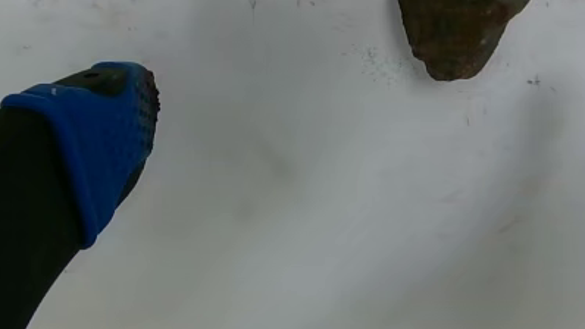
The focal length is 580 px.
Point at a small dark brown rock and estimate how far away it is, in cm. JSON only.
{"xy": [462, 13], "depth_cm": 11.2}
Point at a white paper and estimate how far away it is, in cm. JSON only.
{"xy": [297, 243], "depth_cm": 15.3}
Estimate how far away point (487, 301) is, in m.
0.163
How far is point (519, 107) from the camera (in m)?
0.140
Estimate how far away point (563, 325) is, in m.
0.168
